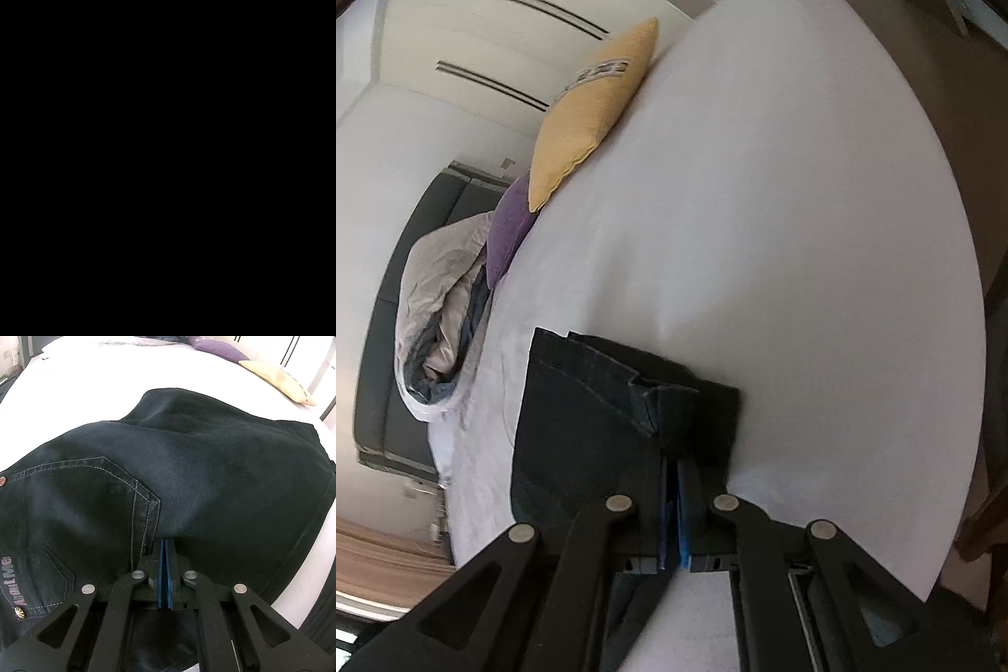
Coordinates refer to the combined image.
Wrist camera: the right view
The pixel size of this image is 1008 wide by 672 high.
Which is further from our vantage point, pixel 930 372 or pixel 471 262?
pixel 471 262

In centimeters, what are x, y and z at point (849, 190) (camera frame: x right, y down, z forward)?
(8.5, -7.1, 12.5)

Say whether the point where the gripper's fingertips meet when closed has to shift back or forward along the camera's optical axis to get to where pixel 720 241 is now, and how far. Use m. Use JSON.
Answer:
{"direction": "forward", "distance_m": 0.055}

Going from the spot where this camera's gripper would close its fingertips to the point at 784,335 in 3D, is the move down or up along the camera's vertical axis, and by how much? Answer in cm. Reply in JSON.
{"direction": "up", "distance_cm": 4.6}

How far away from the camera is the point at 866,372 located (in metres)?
0.099

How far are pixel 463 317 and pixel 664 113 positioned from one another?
1002 millimetres

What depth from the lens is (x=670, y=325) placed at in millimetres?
191

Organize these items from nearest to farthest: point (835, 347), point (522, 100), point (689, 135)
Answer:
point (835, 347) → point (689, 135) → point (522, 100)

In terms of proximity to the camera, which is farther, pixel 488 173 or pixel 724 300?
pixel 488 173

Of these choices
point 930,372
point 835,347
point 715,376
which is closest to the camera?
point 930,372

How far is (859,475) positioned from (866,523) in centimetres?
1.7

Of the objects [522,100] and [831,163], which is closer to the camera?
[831,163]

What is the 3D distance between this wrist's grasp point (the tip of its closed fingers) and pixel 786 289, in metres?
0.086

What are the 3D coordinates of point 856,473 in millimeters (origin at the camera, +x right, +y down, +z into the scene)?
(63, 46, 89)

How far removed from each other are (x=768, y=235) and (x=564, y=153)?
537 millimetres

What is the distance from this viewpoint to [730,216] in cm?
18.3

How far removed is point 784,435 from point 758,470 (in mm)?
18

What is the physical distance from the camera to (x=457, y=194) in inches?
65.81

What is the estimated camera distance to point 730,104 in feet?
0.757

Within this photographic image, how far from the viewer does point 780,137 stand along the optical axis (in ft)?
0.565

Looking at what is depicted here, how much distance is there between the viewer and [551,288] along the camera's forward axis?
41.8 cm

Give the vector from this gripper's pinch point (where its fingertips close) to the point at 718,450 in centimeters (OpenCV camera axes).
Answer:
(2.2, 0.6, 0.9)

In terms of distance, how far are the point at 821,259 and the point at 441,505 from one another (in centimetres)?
241.6

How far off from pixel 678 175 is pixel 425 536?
2712 millimetres

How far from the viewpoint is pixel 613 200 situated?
0.347m

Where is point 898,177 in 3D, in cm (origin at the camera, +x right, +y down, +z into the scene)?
(10.3, -7.5, 10.6)

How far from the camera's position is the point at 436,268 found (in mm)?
976
